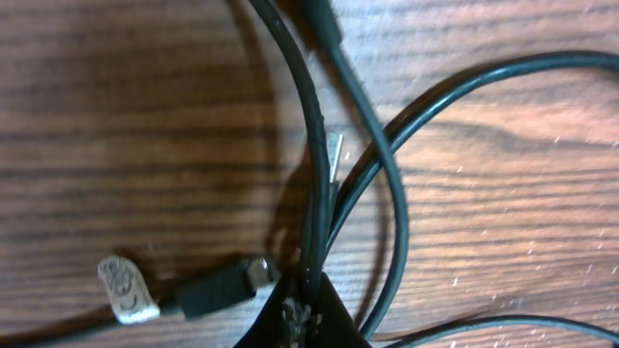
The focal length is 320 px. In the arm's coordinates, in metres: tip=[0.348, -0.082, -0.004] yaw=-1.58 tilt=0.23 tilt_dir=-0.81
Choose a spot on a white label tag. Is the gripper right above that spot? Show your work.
White label tag: at (133, 305)
Going straight down, the gripper lands at: (304, 274)
Error right in the picture ≈ -0.049 m
Error up in the picture ≈ -0.001 m
Picture right, in the arm's axes = (cos(yaw), sin(yaw)) = (cos(-1.58), sin(-1.58)) = (-0.009, -1.000)
Picture up, in the arm's axes = (-sin(yaw), cos(yaw)) = (1.000, -0.009)
Move = error right · picture right + error up · picture up = -0.049 · (-0.009, -1.000) + (-0.001) · (1.000, -0.009) = (-0.001, 0.049) m
Target = tip + move = (0.348, -0.082) + (-0.001, 0.049) = (0.347, -0.033) m
Distance to move = √((-0.001)² + 0.049²) = 0.049 m
Lined up (within 0.02 m)? 0.049 ≥ 0.02, so no
